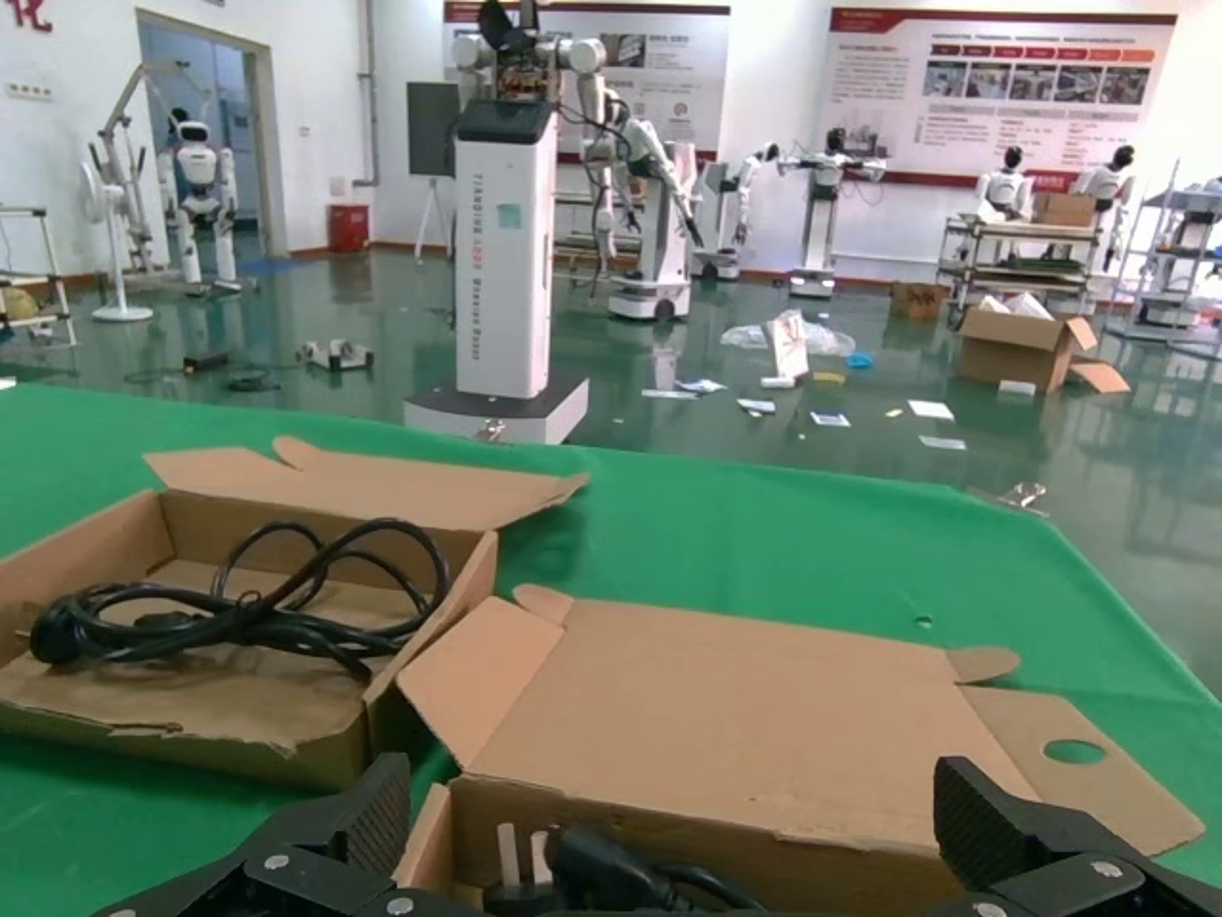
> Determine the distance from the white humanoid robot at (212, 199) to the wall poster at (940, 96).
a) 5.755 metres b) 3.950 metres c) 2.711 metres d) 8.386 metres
a
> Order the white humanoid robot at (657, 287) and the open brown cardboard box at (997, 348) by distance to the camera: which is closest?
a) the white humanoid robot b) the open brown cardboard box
b
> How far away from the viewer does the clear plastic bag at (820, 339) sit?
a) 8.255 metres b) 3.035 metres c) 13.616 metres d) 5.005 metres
d
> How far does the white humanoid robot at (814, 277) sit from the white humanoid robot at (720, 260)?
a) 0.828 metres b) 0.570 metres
a
